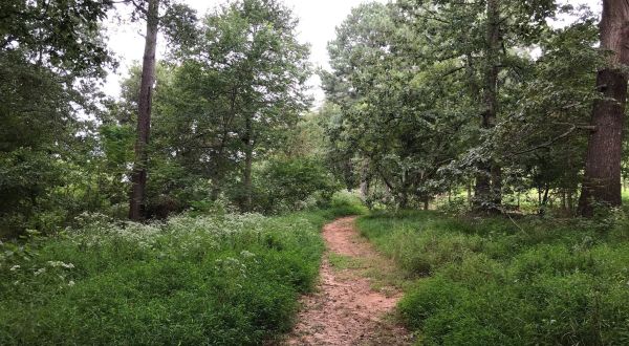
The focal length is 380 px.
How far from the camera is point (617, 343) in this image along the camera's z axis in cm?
354

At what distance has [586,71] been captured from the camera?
27.7 feet

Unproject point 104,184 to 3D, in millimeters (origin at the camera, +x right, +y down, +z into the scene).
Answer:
(-7972, 418, 14398)

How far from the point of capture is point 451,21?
44.1 ft

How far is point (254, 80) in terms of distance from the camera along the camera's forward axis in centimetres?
1780

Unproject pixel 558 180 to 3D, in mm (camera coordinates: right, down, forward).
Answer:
(8643, 279, 13461)

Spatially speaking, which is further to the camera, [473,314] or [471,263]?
[471,263]

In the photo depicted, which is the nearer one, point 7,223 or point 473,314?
point 473,314

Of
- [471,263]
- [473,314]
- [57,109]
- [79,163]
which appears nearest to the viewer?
[473,314]

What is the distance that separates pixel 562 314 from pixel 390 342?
212 centimetres

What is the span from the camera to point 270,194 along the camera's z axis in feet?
65.4

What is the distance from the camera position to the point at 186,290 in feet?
17.3

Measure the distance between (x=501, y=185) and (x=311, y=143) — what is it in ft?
68.5

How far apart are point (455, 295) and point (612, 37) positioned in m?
7.19

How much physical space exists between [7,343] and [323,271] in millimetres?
6523

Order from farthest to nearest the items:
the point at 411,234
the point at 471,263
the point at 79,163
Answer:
the point at 79,163 → the point at 411,234 → the point at 471,263

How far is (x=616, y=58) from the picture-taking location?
812 cm

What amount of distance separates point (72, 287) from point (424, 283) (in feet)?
17.3

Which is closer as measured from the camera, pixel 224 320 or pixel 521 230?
pixel 224 320

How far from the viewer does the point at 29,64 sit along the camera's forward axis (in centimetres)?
1493

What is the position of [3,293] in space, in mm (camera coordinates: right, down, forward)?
(-3777, 1459, 4613)

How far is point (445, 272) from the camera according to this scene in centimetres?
666

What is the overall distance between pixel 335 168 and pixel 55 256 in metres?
16.5
